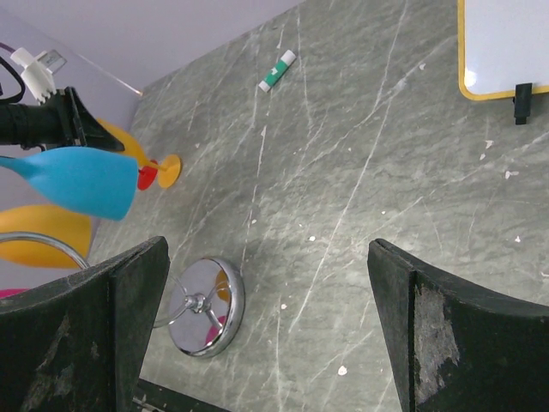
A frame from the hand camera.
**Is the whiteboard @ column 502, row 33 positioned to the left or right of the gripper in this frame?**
right

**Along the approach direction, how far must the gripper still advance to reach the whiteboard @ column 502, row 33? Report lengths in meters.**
0.25

